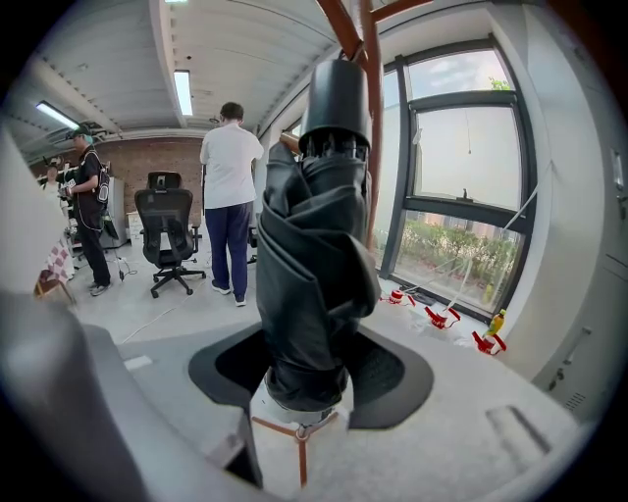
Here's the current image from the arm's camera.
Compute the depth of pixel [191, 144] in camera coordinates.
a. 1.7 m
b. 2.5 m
b. 2.5 m
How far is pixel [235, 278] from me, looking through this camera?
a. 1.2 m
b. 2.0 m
a. 1.2 m
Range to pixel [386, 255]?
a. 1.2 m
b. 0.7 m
a. 1.2 m
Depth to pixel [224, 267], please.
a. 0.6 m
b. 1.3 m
b. 1.3 m
